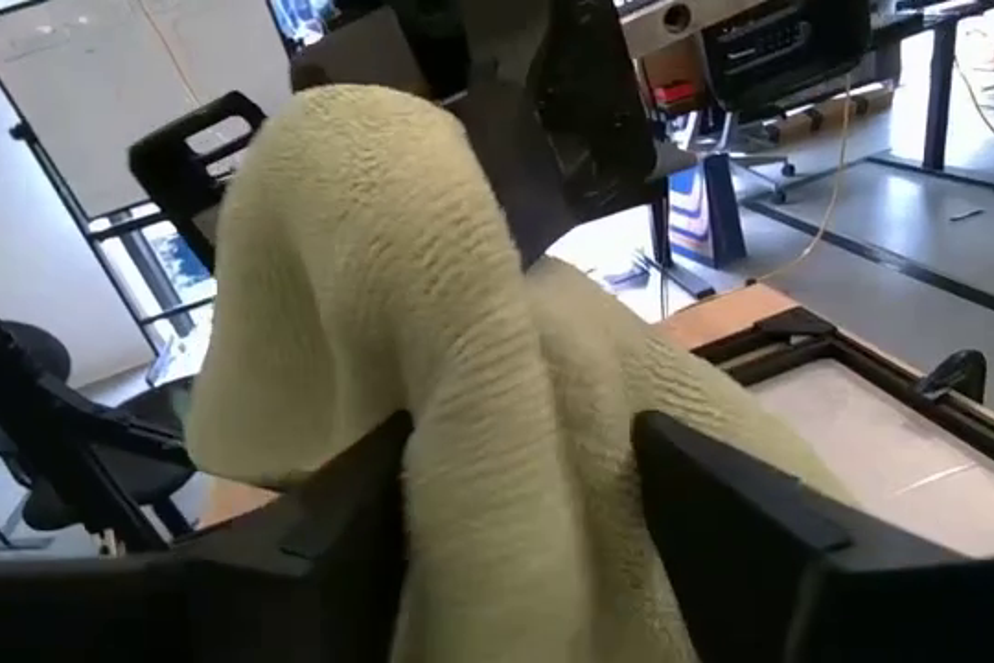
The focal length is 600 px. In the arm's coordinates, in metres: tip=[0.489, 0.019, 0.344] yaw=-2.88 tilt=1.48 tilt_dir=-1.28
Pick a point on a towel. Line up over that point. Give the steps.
Towel: pixel (486, 459)
Going straight down, the gripper lands at: (533, 435)
Gap right in the picture ≈ -0.006 m
Gap up in the picture ≈ -0.021 m
Picture right, in the arm's axes = (cos(yaw), sin(yaw)) = (cos(-2.88), sin(-2.88)) = (-0.966, -0.259)
Picture up, in the arm's axes = (-sin(yaw), cos(yaw)) = (0.259, -0.966)
Move = gap right * picture right + gap up * picture up = -0.006 * (-0.966, -0.259) + (-0.021) * (0.259, -0.966) = (0.000, 0.022) m
Target = tip + move = (0.489, 0.019) + (0.000, 0.022) = (0.489, 0.041) m
Distance to move = sqrt(0.000^2 + 0.022^2) = 0.022 m
Lined up already (within 0.02 m)? 0.022 >= 0.02, so no
